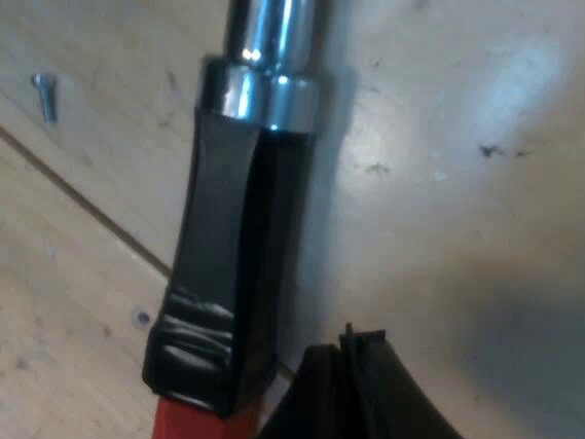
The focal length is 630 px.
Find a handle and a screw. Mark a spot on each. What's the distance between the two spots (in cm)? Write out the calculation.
Handle: pixel (231, 256), depth ≈ 13.9 cm
Screw: pixel (42, 96), depth ≈ 17.5 cm
Difference across the image ≈ 7.3 cm
Depth difference = 17.5 − 13.9 = 3.6 cm
Total distance = √(difference across the image² + depth difference²) = √(7.3² + 3.6²) = 8.1 cm
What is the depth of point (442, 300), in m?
0.150
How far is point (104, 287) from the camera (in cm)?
18.4
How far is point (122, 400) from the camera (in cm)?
19.3
